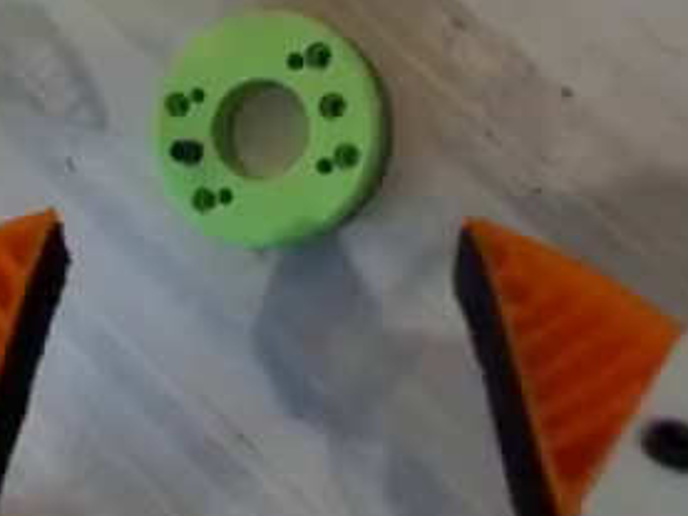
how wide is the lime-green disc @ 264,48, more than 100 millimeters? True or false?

false

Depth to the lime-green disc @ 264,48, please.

337 millimeters

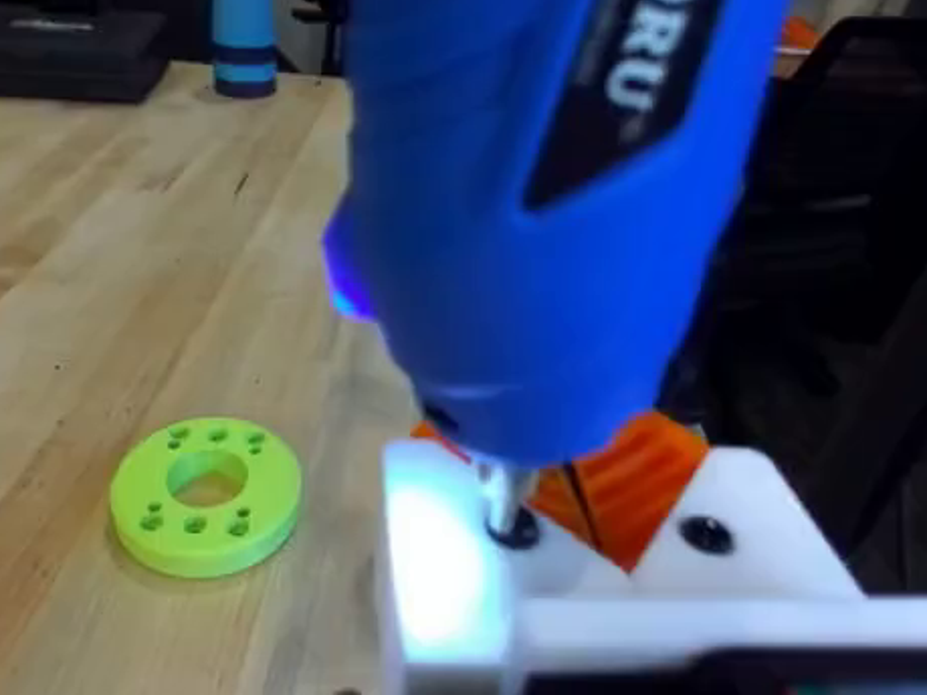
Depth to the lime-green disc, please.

316 millimeters

